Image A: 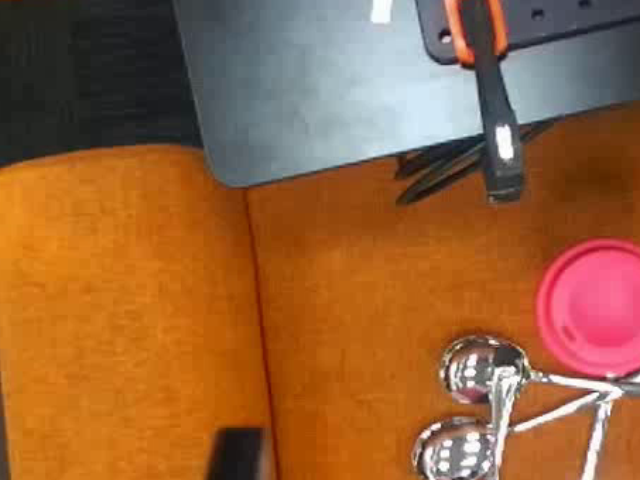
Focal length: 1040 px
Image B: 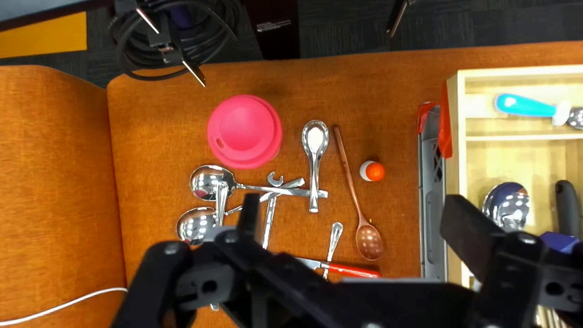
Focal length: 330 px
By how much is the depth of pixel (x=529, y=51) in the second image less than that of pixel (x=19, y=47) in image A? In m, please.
0.905
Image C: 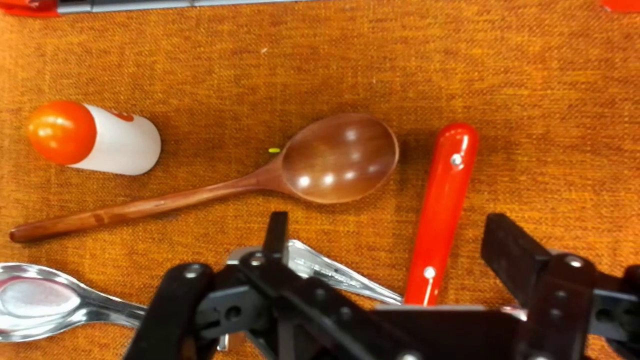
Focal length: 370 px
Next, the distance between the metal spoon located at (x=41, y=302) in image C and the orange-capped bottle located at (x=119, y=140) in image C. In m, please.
0.106
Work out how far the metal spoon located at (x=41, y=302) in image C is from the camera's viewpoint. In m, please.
0.199
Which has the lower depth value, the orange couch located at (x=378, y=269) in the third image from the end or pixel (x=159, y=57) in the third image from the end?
orange couch located at (x=378, y=269) in the third image from the end
